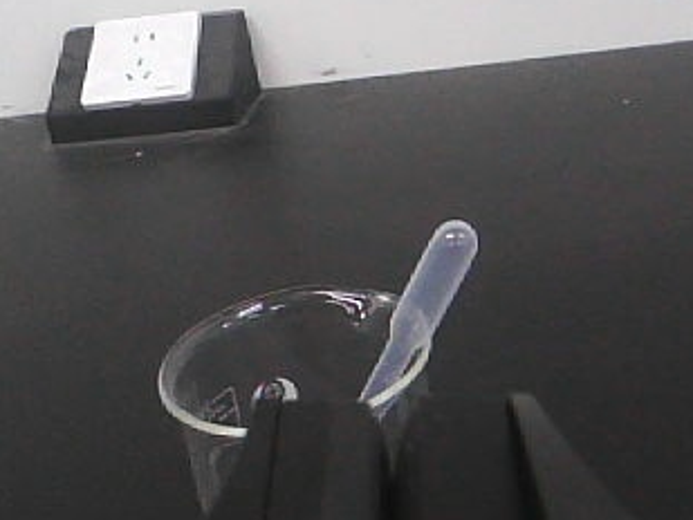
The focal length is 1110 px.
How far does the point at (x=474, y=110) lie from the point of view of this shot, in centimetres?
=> About 75.0 centimetres
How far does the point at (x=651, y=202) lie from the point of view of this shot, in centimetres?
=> About 57.7 centimetres
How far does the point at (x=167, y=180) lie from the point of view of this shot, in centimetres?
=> About 72.5 centimetres
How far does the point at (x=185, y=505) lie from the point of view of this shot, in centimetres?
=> About 41.4 centimetres
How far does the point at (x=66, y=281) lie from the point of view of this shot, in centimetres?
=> About 60.6 centimetres
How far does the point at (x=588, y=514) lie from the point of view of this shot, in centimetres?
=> About 9.3 centimetres
